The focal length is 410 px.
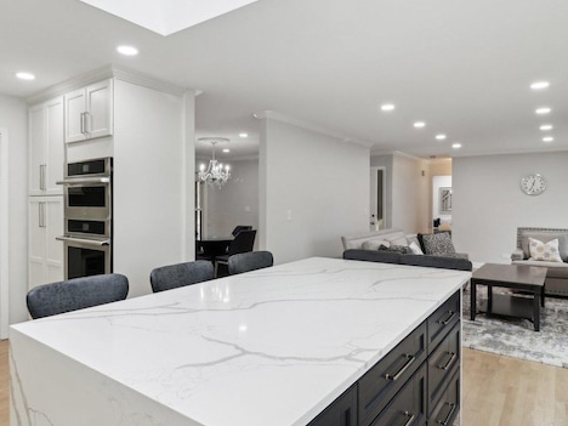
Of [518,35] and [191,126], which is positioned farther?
[191,126]

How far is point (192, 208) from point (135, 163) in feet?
2.31

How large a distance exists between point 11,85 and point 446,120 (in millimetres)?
4935

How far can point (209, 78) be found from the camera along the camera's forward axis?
3.45 m

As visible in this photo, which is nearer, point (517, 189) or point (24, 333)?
point (24, 333)

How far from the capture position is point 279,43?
2727 millimetres

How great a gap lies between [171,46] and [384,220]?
6898 mm

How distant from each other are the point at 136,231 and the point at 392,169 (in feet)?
21.2

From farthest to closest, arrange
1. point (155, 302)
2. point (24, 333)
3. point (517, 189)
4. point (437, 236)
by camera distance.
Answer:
point (517, 189)
point (437, 236)
point (155, 302)
point (24, 333)

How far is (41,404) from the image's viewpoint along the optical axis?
1217mm

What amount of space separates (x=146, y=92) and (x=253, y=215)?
6.38m

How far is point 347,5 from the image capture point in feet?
7.39

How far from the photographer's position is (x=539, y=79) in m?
3.66

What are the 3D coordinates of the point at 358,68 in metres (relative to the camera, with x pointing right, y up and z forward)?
(0.59, 1.15, 3.30)

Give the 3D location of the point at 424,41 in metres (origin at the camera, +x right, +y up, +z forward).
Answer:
(0.93, 1.14, 2.78)

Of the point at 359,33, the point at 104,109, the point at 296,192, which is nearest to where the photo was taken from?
the point at 359,33

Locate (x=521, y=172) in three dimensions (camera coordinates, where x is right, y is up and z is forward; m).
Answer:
(4.78, 0.81, 8.58)

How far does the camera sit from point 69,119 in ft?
11.6

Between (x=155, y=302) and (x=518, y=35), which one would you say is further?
(x=518, y=35)

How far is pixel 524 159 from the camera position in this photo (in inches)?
336

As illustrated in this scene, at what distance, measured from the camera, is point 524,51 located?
2988 millimetres

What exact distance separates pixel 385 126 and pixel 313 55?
10.2 ft

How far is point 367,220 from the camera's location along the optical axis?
7552mm
